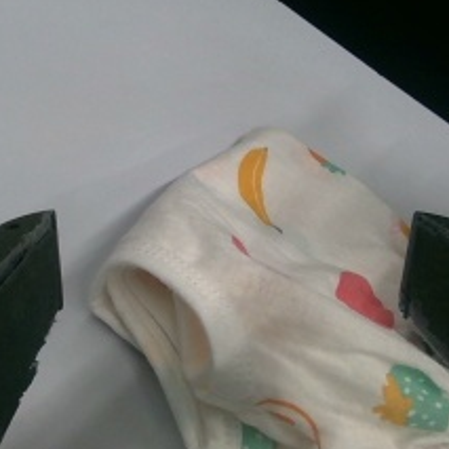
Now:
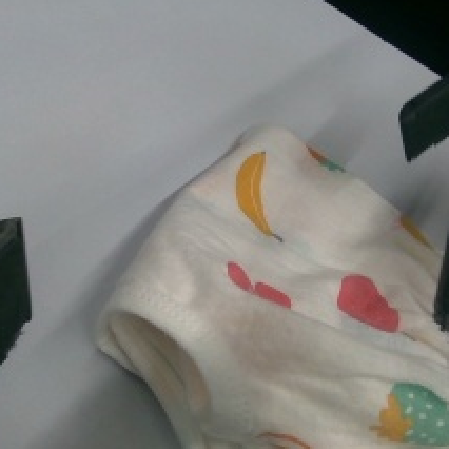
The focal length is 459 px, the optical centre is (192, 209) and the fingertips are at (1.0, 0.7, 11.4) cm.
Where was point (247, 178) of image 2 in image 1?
[249, 169]
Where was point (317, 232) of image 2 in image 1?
[316, 230]
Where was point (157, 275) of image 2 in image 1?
[162, 234]
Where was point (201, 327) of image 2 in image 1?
[206, 285]
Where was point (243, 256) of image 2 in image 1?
[245, 236]
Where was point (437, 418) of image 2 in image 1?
[435, 401]
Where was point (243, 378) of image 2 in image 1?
[247, 340]
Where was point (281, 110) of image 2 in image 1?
[282, 116]
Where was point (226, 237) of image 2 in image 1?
[229, 216]
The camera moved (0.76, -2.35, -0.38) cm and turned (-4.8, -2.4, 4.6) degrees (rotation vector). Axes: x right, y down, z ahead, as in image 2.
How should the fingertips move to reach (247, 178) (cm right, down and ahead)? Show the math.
Same point in image 1: (249, 169)
Lens distortion: small
Corrected for the turn = (249, 169) rotated by (4.8, 2.4, -4.6) degrees = (264, 124)
Disparity in y = 124 - 178 = -54 px
Pixels from centre = 124 - 209 = -85 px
Depth = (focal length · move down - pixels from centre · move ahead) / disparity = (459 · (-2.35) - (-85) · (-0.38)) / (-54) = (-1078.65 - 32.3) / (-54) = -1110.95 / (-54) = 20.6 cm
Right of the camera = (x - centre x) · depth / focal length = (247 - 192) · 20.6 / 459 = 2.5 cm
Down from the camera = (y - centre y) · depth / focal length = (178 - 209) · 20.6 / 459 = -1.4 cm
Offset = (right, down, depth) - fingertips = (2.5, -1.4, 20.6) - (1.0, 0.7, 11.4) = (1.5, -2.1, 9.2) cm
Between the fingers? no
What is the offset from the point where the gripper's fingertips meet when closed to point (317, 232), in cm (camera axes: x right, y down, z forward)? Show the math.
Same point in image 1: (316, 230)
Lens distortion: small
Corrected for the turn = (316, 230) rotated by (4.8, 2.4, -4.6) degrees = (337, 181)
Disparity in y = 181 - 232 = -51 px
Pixels from centre = 181 - 209 = -28 px
Depth = (focal length · move down - pixels from centre · move ahead) / disparity = (459 · (-2.35) - (-28) · (-0.38)) / (-51) = (-1078.65 - 10.64) / (-51) = -1089.29 / (-51) = 21.4 cm
Right of the camera = (x - centre x) · depth / focal length = (317 - 192) · 21.4 / 459 = 5.8 cm
Down from the camera = (y - centre y) · depth / focal length = (232 - 209) · 21.4 / 459 = 1.1 cm
Offset = (right, down, depth) - fingertips = (5.8, 1.1, 21.4) - (1.0, 0.7, 11.4) = (4.8, 0.4, 10.0) cm
Between the fingers? no
